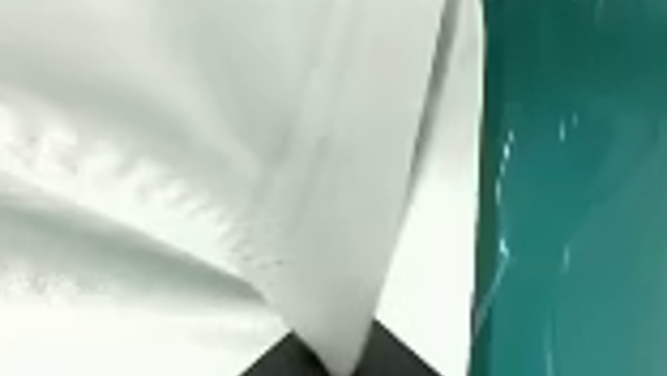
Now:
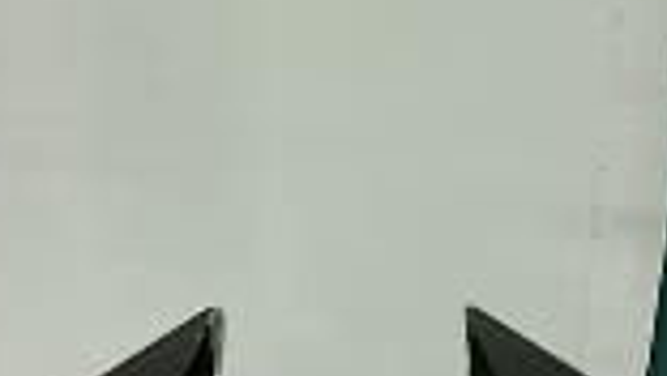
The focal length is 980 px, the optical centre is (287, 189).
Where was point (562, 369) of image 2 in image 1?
on the gripper
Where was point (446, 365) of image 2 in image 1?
out of view
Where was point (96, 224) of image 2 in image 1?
out of view
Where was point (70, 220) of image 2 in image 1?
out of view
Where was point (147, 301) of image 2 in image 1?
out of view
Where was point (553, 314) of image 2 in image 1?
out of view
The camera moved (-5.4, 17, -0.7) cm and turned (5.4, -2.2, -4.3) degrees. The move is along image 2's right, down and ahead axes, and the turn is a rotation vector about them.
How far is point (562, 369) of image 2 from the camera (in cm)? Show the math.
Match in image 1: it moves with the camera, so can't triangulate
Depth by eye: about 14.3 cm
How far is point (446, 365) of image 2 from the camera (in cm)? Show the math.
Match in image 1: out of view, so can't triangulate
Depth by eye: about 33.3 cm
